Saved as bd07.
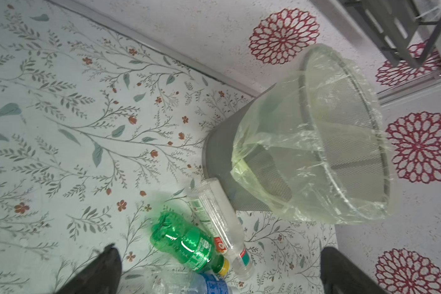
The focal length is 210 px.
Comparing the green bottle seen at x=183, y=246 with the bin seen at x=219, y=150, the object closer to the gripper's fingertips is the green bottle.
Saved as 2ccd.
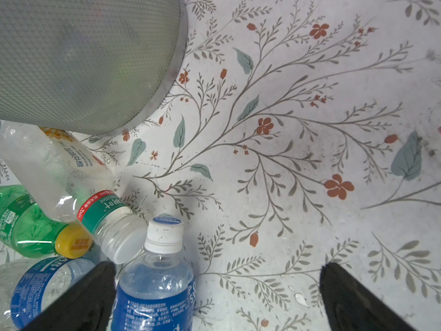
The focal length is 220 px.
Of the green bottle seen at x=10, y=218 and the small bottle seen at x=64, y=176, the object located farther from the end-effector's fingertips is the green bottle.
